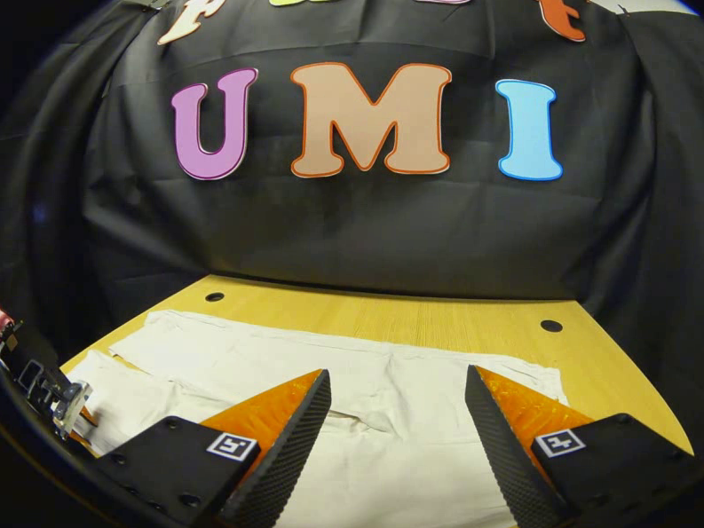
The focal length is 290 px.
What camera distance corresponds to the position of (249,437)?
0.274 feet

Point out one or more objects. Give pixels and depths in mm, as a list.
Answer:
- table [449,317]: 582 mm

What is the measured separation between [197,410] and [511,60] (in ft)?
3.360

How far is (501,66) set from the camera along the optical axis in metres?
0.445

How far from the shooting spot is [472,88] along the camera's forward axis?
0.482 m

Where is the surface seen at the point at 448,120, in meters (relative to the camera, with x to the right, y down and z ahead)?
(0.199, -0.356, 0.522)

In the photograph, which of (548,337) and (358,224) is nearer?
(548,337)

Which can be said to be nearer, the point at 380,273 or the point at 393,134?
the point at 393,134

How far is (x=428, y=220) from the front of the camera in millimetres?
610

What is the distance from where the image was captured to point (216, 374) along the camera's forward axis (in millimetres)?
432

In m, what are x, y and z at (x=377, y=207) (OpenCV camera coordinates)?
(0.056, -0.143, 0.624)

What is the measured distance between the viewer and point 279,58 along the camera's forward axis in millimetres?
505

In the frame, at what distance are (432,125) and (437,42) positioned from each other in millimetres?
256

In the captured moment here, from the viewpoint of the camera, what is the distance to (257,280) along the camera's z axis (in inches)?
32.00

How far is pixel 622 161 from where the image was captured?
432 mm

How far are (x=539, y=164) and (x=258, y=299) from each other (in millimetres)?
779

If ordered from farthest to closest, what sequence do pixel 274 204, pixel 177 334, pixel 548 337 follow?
pixel 274 204, pixel 177 334, pixel 548 337

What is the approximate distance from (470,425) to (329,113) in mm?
692
